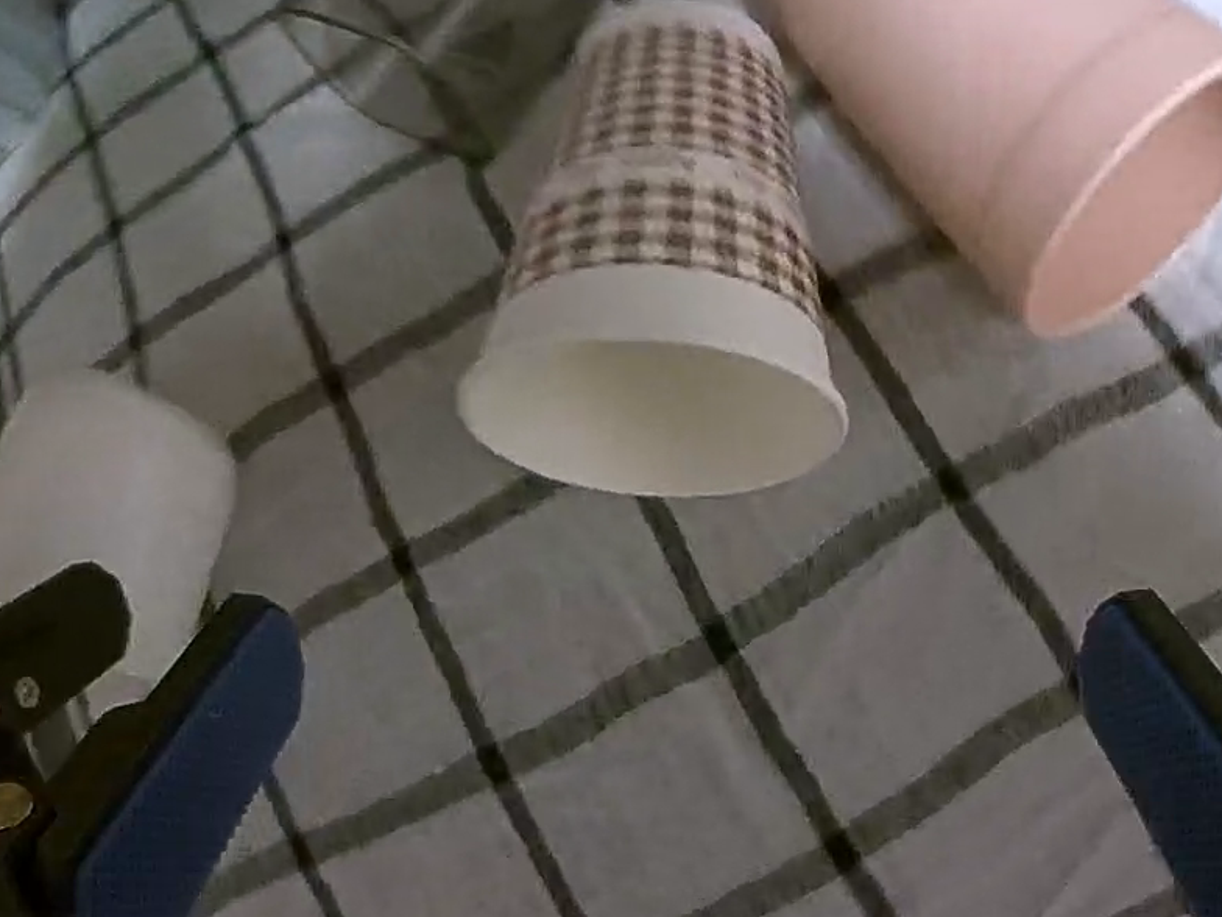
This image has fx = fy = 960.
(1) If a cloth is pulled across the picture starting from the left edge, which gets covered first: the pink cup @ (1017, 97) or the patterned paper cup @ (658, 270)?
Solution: the patterned paper cup
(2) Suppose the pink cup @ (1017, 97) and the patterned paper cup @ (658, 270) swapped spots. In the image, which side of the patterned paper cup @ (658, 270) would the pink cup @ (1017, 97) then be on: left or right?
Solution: left
